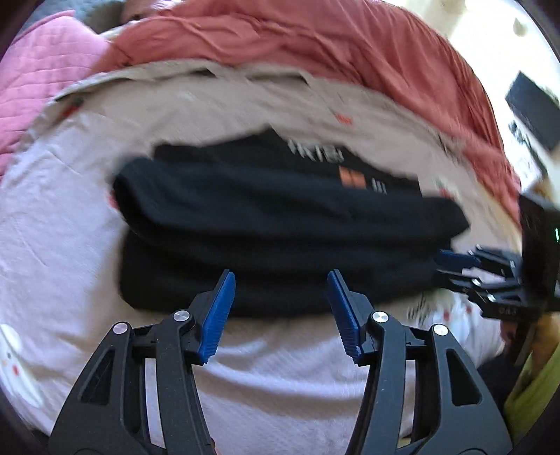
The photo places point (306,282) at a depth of 17.1 cm.
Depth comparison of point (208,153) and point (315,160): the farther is point (315,160).
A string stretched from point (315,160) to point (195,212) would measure 19.0 cm.
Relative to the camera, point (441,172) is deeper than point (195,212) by 27.6 cm.
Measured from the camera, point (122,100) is 27.0 cm away.
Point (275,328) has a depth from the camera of 15.9 cm.
